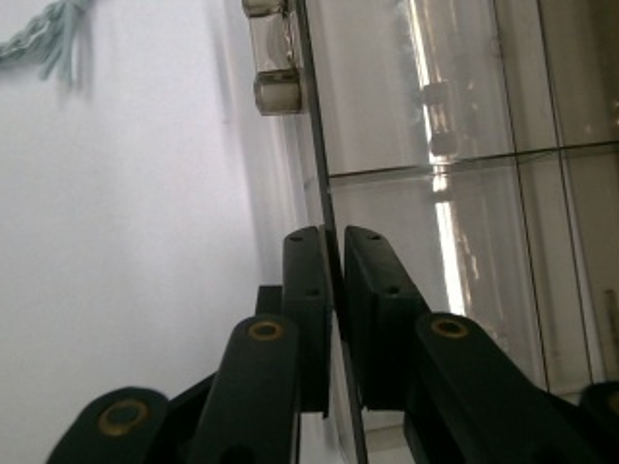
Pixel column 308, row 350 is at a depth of 71 millimetres.
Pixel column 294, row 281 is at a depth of 77 millimetres.
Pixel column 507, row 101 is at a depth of 134 millimetres.
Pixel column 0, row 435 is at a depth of 114 millimetres.
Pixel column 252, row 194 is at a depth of 124 millimetres.
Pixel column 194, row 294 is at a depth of 121 millimetres.
